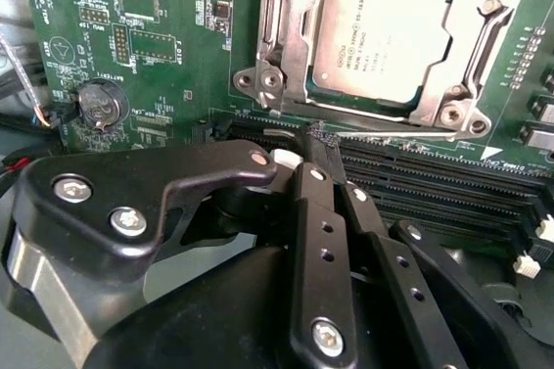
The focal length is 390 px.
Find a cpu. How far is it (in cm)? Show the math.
Pixel: (379, 30)
Endpoints: (320, 23), (447, 44)
Size in pixels = sqrt((447 - 320)^2 + (44 - 23)^2) = 129 px
Actual size ≈ 4.4 cm
Distance = focal length * actual size / size in pixels = 390 * 4.4 / 129 = 13.3 cm
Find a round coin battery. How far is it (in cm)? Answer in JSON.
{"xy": [100, 102], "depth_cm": 17.4}
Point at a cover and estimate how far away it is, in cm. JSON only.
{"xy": [463, 67], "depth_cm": 13.4}
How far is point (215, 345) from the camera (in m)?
0.062
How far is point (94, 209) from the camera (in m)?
0.071
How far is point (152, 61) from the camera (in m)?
0.164
